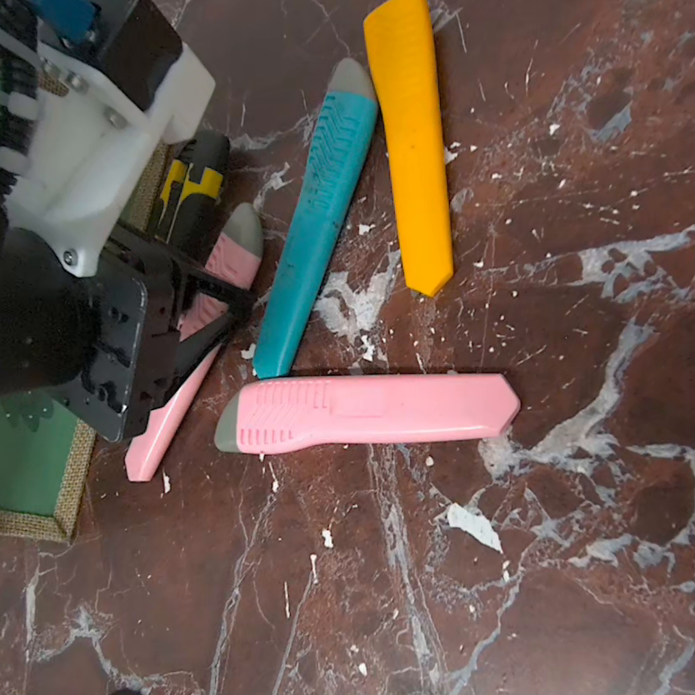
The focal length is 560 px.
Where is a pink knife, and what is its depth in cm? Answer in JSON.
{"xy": [289, 413], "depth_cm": 26.8}
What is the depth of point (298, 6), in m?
0.33
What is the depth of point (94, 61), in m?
0.18
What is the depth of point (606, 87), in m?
0.23
